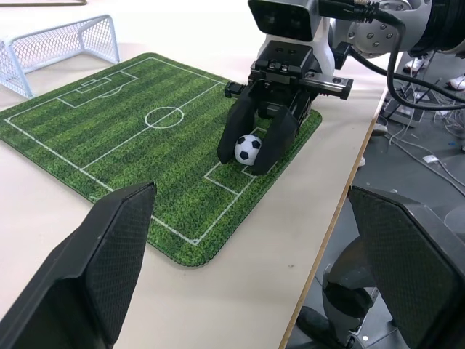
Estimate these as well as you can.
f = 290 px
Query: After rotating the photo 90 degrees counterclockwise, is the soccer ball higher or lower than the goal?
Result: Higher.
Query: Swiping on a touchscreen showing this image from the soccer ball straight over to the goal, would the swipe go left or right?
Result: Left.
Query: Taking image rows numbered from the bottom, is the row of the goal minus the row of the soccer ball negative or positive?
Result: Positive.
